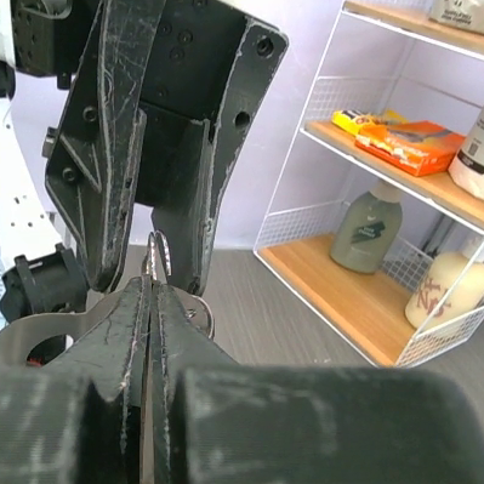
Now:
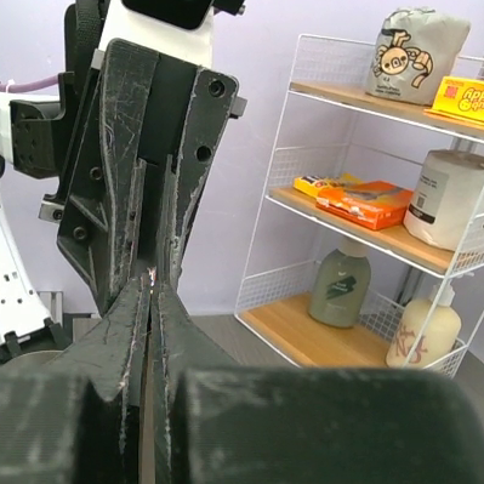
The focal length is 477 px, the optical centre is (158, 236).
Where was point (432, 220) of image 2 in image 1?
[483, 170]
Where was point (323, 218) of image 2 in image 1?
[360, 158]
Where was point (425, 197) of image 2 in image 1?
[479, 144]
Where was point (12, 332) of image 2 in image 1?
[22, 256]
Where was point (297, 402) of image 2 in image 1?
on the gripper
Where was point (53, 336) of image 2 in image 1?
[65, 262]
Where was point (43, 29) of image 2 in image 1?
out of view
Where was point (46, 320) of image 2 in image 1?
[58, 246]
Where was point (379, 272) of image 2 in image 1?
[410, 219]
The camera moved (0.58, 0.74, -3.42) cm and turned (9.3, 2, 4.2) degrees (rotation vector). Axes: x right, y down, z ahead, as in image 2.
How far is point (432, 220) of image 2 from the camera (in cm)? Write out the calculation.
In image 1: (483, 170)
Lens distortion: too large to triangulate
Depth by eye ≈ 60.3 cm
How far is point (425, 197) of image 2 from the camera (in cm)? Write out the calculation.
In image 1: (479, 144)
Lens distortion: too large to triangulate
Depth by eye ≈ 61.2 cm
